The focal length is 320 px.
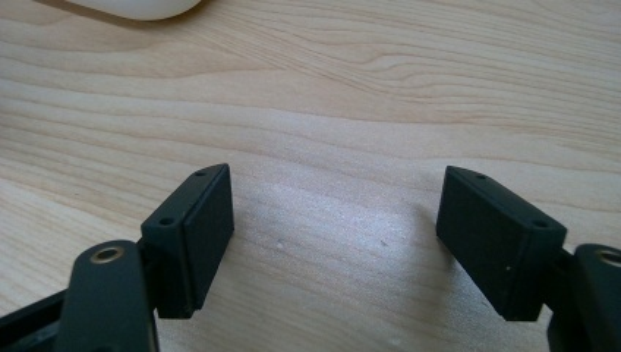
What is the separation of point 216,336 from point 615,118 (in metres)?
0.167

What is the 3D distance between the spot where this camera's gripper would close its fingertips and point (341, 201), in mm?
5

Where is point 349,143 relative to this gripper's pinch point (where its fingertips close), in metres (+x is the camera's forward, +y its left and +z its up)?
(0.008, -0.006, 0.019)

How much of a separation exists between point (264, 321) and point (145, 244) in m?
0.044

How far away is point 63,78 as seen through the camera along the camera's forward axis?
0.135 meters

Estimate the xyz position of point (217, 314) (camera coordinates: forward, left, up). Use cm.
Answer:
(9.2, 2.7, -4.0)

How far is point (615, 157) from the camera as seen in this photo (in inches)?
4.62

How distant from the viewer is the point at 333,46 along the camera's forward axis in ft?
0.475

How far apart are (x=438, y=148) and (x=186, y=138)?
0.312ft

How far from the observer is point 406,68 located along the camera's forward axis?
0.138 meters

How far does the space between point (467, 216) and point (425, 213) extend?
0.028 m

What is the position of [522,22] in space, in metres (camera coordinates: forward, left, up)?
(0.154, -0.103, 0.074)

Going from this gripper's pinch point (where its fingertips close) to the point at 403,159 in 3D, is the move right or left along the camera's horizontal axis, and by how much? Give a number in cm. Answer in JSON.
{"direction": "right", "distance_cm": 2.5}

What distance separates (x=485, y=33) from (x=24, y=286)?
0.670 ft

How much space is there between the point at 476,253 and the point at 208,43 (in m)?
0.136

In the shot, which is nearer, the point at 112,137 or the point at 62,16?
the point at 112,137

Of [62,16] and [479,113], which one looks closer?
[479,113]

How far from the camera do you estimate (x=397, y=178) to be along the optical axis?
0.370 ft

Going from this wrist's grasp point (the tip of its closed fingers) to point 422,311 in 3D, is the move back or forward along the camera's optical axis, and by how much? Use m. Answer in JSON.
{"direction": "back", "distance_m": 0.020}

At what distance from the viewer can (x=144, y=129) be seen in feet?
0.402

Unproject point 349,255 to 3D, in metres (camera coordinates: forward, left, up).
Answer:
(0.100, -0.012, -0.025)

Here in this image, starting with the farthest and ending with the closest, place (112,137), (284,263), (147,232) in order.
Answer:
(112,137) → (284,263) → (147,232)

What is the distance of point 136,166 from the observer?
11.5cm

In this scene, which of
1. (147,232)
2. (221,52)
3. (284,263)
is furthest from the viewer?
(221,52)

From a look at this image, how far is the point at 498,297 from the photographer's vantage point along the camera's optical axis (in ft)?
0.225

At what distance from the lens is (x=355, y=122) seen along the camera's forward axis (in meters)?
0.124

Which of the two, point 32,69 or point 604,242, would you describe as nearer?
point 604,242
